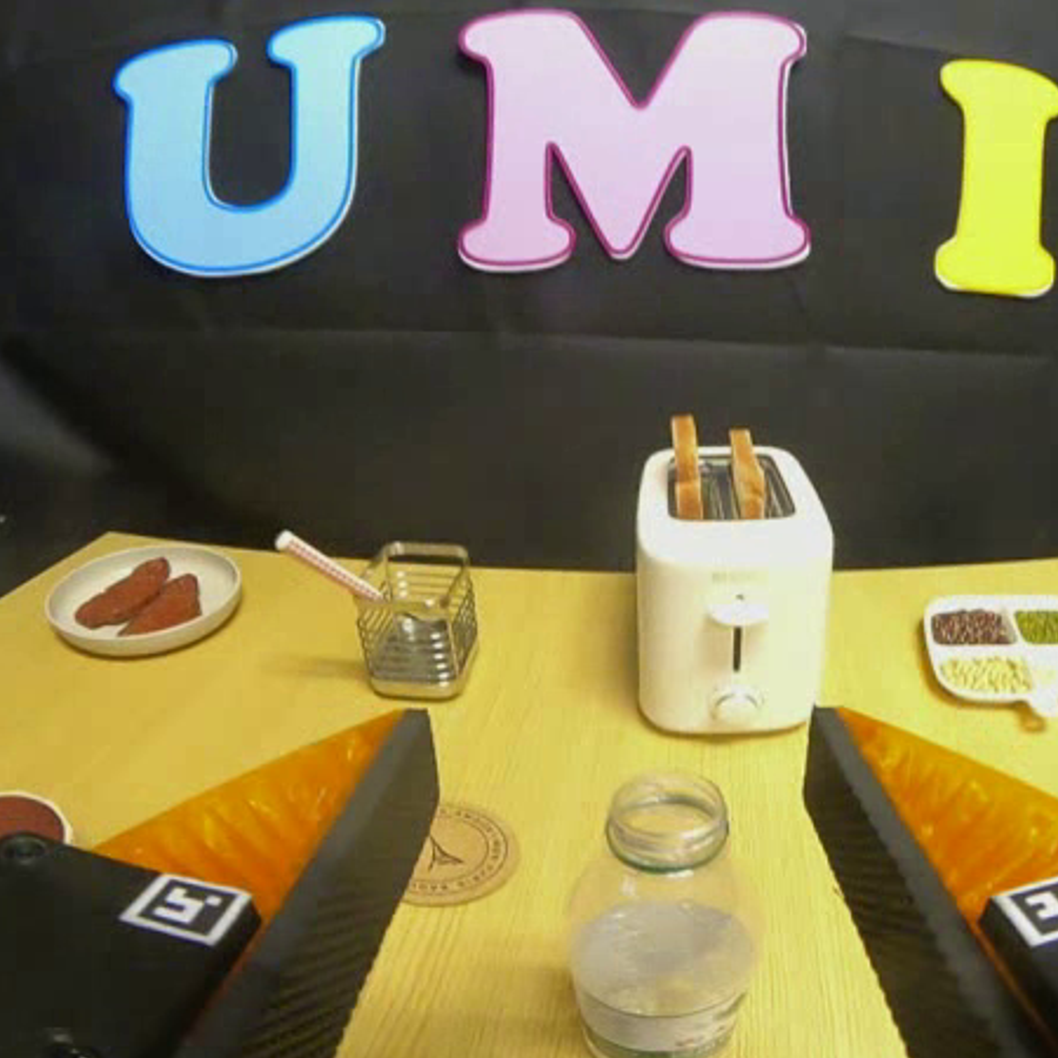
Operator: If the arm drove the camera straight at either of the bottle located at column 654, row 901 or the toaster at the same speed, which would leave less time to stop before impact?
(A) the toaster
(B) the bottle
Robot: (B)
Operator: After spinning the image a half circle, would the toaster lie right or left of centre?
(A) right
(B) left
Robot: (B)
